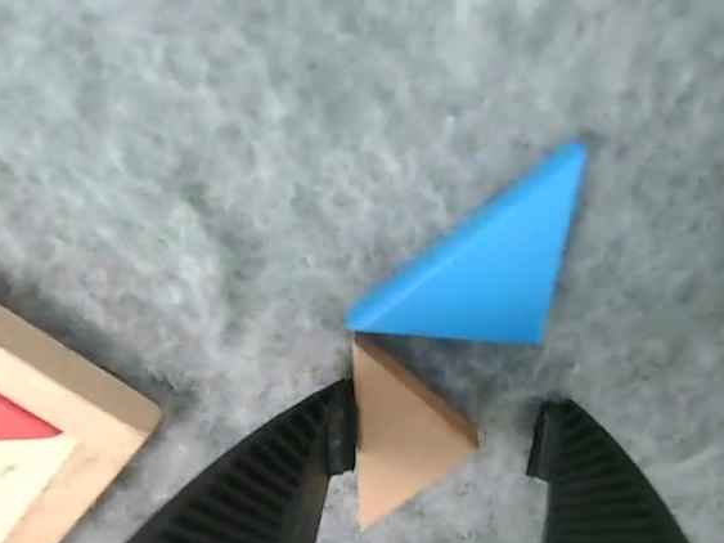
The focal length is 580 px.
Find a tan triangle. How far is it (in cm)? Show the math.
Position in the image: (404, 443)
Edges: (356, 432), (475, 428)
Apparent size = √((475 - 356)² + (432 - 428)²) = 119 px
Real size ≈ 2.5 cm
Distance from the camera = focal length · real size / apparent size = 580 · 2.5 / 119 = 12.2 cm
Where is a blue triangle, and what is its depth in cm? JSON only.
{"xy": [481, 270], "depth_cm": 9.6}
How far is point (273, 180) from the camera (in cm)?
10.0
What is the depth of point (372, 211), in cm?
10.2
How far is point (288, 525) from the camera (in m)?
0.089
